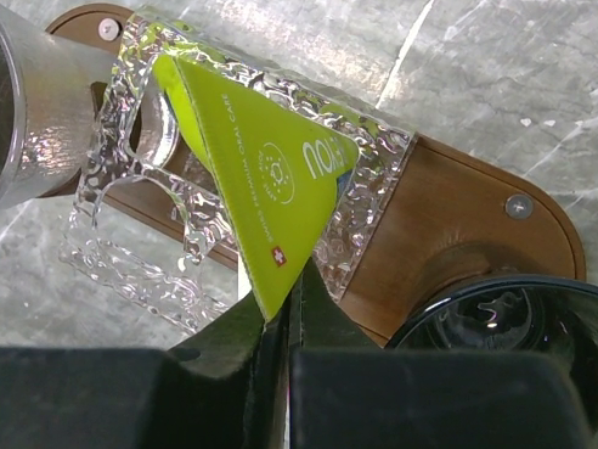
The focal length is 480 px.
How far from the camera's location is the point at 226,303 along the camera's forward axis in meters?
0.171

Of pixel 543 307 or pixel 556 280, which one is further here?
pixel 543 307

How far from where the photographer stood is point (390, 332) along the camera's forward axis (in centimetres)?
23.6

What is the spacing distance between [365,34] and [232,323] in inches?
7.66

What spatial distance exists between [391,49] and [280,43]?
0.060 metres

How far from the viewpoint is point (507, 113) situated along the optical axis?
23.0 centimetres

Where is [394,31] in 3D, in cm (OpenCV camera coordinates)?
(4.8, -9.8, 23.8)

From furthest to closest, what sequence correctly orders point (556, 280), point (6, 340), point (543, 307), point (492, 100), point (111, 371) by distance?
point (6, 340)
point (492, 100)
point (543, 307)
point (556, 280)
point (111, 371)

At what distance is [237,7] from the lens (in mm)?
257

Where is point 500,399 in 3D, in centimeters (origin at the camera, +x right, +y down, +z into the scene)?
(1.3, 1.2, 3.2)

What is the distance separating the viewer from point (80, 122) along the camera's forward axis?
17.2 centimetres

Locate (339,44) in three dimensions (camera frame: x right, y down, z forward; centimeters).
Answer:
(2.1, -9.4, 24.6)

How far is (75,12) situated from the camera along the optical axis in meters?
0.252

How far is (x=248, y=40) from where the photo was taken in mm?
258

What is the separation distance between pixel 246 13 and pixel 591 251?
216 millimetres

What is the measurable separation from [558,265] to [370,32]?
0.144 meters

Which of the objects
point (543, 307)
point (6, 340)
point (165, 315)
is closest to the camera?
point (165, 315)

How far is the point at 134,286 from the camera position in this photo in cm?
17.5

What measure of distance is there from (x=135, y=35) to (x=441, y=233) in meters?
0.155

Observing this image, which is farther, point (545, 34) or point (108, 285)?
point (545, 34)

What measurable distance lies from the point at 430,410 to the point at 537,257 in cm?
20.5

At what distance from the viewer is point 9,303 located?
329 mm
